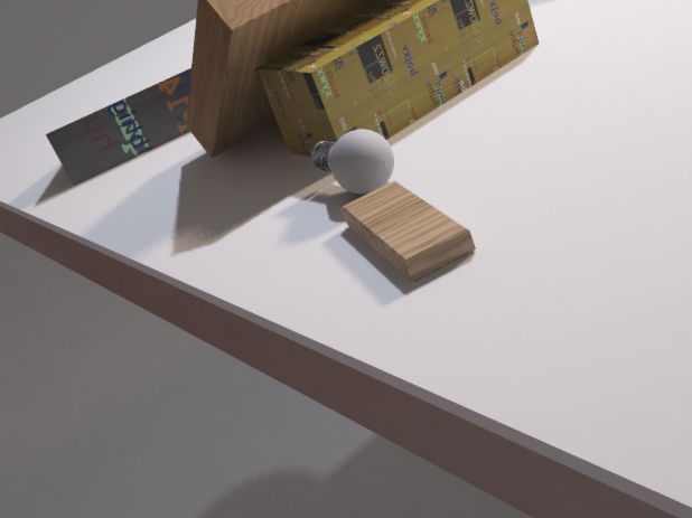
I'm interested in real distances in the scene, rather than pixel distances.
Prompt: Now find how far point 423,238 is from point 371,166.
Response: 61 mm

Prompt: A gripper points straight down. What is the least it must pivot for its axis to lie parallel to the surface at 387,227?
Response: 90 degrees

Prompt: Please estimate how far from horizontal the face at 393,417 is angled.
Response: 90 degrees

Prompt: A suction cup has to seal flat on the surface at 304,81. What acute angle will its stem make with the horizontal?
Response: 0 degrees

